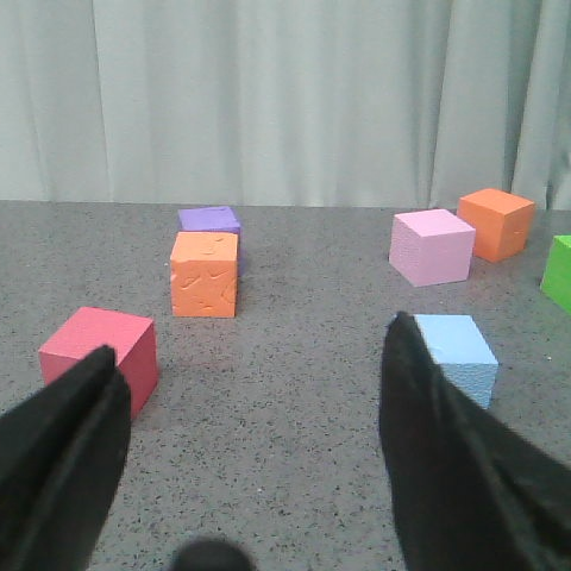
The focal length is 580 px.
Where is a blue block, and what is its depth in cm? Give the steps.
Location: (455, 342)
Endpoints: (439, 315), (490, 401)
Size in pixels = √((490 - 439)² + (401 - 315)²) = 100 px
Physical size ≈ 7.2 cm
Depth = focal length × physical size / size in pixels = 580 × 7.2 / 100 = 41.8 cm
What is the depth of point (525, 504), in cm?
7.0
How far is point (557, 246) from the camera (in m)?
0.580
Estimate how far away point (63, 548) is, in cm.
8.6
